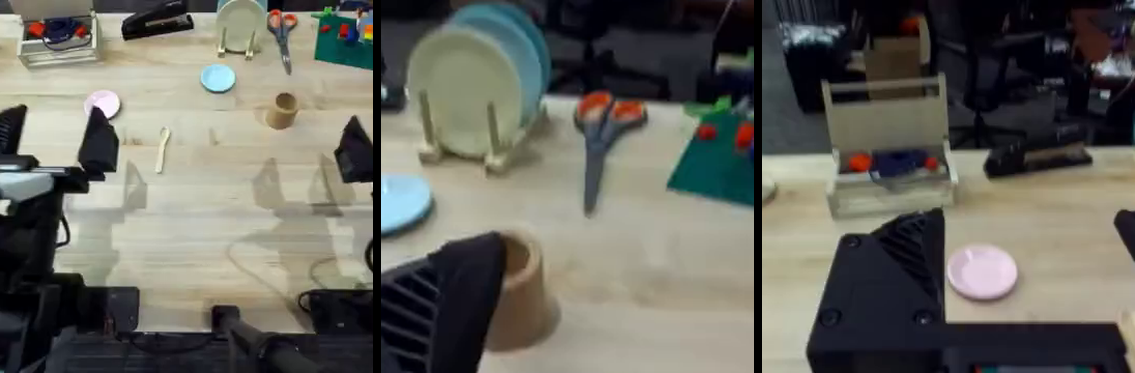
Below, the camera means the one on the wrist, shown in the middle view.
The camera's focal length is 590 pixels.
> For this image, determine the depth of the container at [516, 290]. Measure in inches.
The camera is 14.4 inches from the container at [516, 290].
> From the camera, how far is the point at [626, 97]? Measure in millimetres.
Roughly 2530 millimetres from the viewpoint.
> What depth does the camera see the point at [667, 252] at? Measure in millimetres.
464 millimetres from the camera.
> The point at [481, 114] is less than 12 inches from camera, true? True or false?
false
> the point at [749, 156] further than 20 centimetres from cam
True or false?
true
